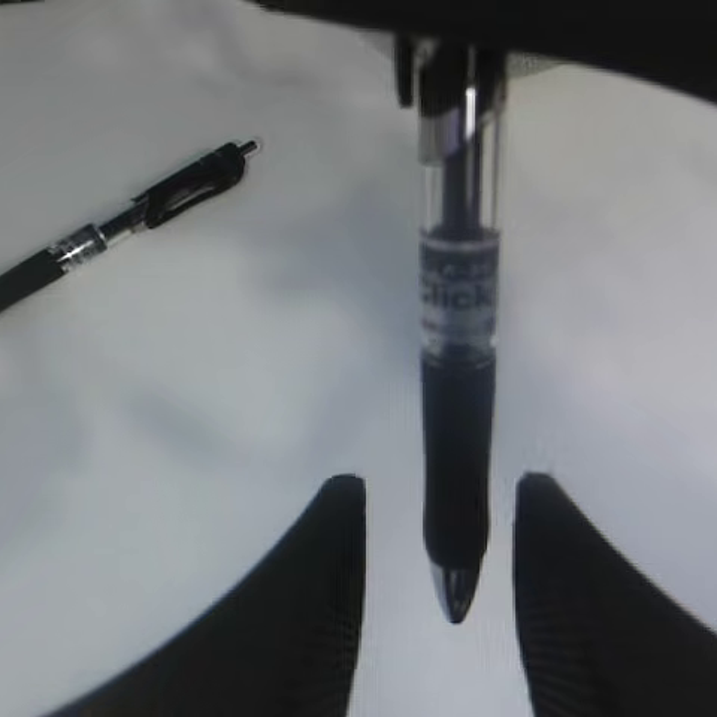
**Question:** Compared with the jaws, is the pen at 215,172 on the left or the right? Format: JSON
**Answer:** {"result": "left"}

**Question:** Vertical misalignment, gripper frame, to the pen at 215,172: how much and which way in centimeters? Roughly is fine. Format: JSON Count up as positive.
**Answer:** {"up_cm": 3}

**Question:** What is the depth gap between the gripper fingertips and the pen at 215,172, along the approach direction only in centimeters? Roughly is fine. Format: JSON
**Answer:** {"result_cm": 20}

